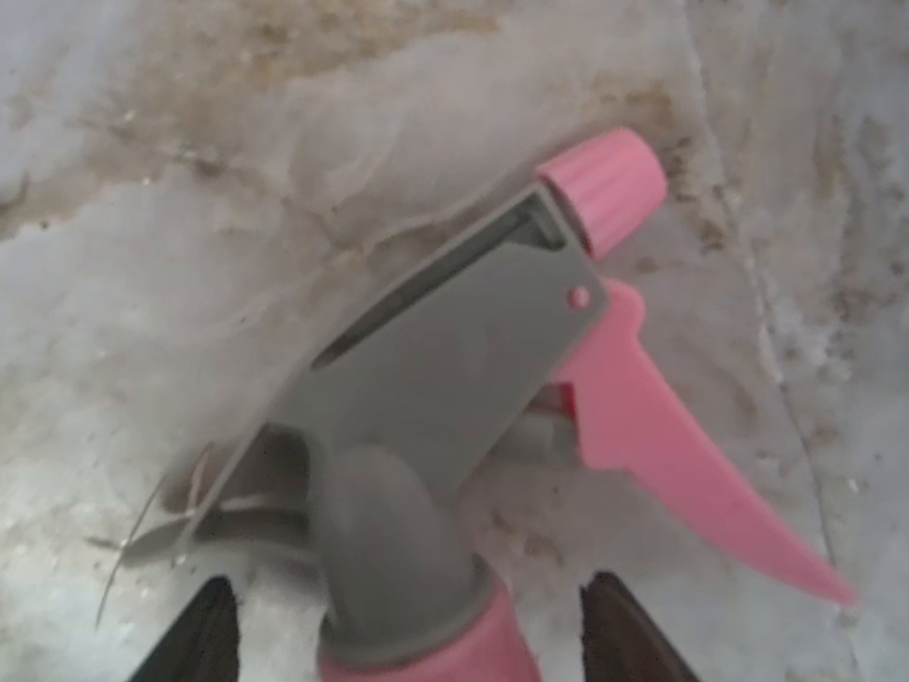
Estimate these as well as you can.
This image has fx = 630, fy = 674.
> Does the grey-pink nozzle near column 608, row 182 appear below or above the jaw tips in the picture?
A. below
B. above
B. above
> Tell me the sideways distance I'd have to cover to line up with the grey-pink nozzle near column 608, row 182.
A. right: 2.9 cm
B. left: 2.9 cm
A. right: 2.9 cm
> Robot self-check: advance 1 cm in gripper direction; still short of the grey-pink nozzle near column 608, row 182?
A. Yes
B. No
A. Yes
